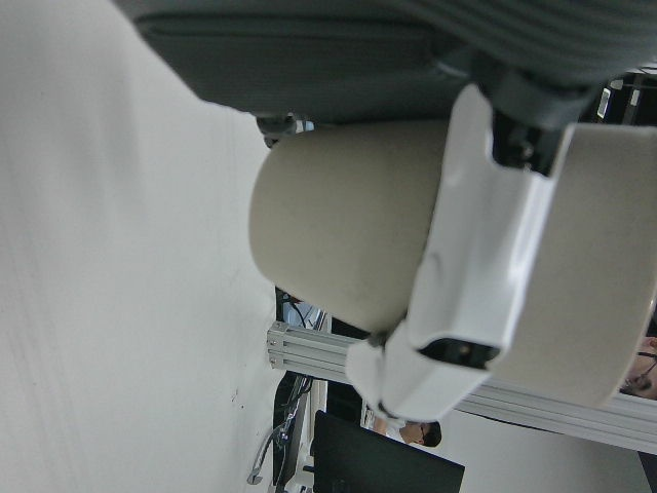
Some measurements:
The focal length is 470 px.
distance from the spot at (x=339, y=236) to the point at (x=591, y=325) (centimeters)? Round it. 6
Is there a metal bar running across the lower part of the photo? Yes, a silvery metal bar runs across the lower part.
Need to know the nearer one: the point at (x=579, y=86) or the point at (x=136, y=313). point at (x=579, y=86)
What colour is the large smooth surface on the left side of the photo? White
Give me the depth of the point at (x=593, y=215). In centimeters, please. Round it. 9
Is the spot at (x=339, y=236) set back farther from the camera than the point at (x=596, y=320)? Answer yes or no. Yes.
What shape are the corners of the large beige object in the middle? The corners are rounded.
